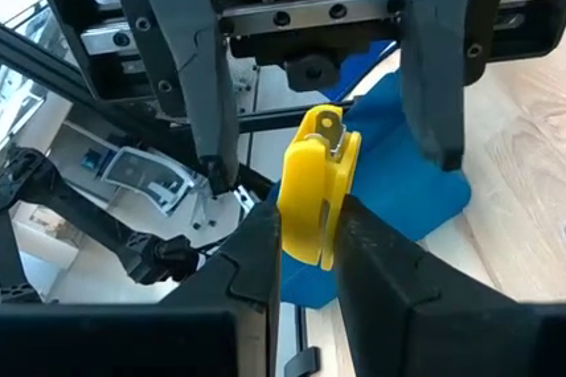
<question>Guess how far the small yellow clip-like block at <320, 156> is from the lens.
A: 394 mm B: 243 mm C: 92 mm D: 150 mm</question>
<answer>C</answer>
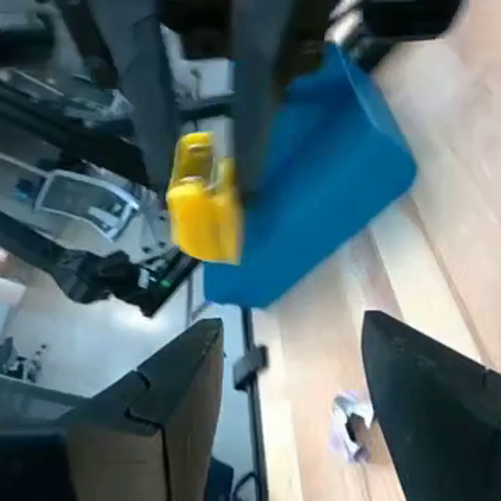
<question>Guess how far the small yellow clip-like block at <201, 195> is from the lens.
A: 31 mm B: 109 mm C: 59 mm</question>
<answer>B</answer>
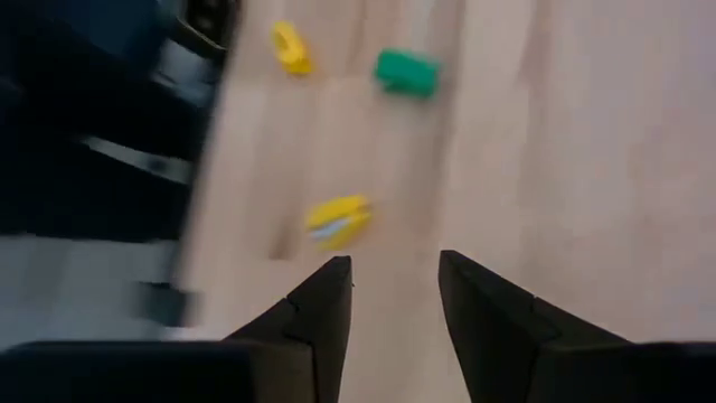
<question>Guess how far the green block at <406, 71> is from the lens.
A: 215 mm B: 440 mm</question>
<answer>A</answer>
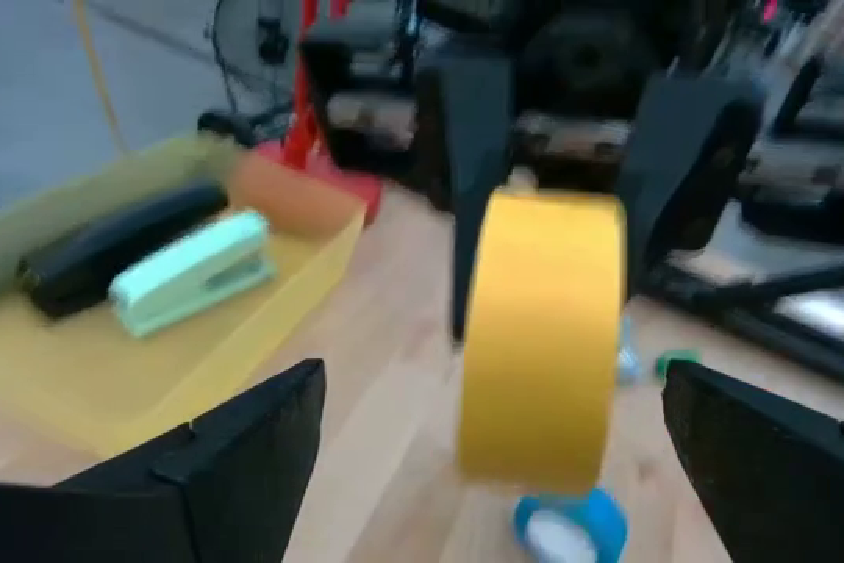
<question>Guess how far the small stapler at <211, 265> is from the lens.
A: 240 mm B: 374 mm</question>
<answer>B</answer>
